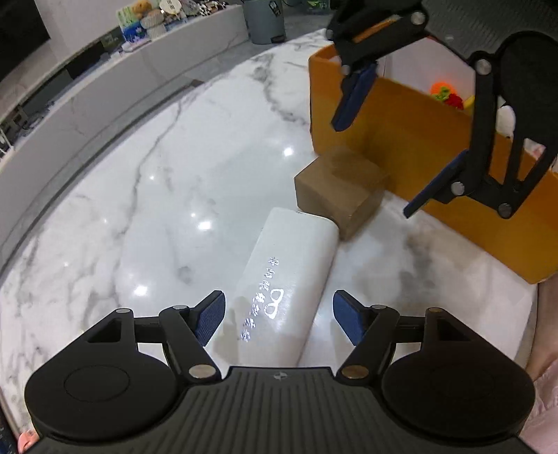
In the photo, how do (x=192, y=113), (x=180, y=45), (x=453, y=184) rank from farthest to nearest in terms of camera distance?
1. (x=180, y=45)
2. (x=192, y=113)
3. (x=453, y=184)

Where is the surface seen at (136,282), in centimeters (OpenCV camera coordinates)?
(-16.1, 5.6, 25.6)

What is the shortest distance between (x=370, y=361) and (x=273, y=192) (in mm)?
241

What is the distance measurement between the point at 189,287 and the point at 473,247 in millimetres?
304

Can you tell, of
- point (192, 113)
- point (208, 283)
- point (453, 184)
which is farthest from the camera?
point (192, 113)

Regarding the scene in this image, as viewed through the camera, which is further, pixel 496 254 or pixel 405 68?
pixel 405 68

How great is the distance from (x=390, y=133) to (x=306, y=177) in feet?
0.28

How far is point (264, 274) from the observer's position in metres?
0.21

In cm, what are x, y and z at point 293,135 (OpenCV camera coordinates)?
(1.6, -12.8, 33.1)

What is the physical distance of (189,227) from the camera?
28.1 cm

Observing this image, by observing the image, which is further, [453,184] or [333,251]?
[333,251]

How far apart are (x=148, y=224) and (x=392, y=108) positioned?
0.29 meters

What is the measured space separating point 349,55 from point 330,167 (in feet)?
0.40

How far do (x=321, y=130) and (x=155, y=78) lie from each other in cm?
154.8

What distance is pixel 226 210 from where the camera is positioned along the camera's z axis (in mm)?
285

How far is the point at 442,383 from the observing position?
0.05 m

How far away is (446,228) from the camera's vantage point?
0.789ft

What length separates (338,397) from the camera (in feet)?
0.17

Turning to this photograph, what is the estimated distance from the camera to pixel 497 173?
14.2 cm

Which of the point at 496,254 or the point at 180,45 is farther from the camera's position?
the point at 180,45

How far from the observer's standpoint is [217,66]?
1348 mm

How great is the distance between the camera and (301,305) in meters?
0.19

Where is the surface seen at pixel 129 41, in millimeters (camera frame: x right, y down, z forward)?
(-921, -1154, 1050)
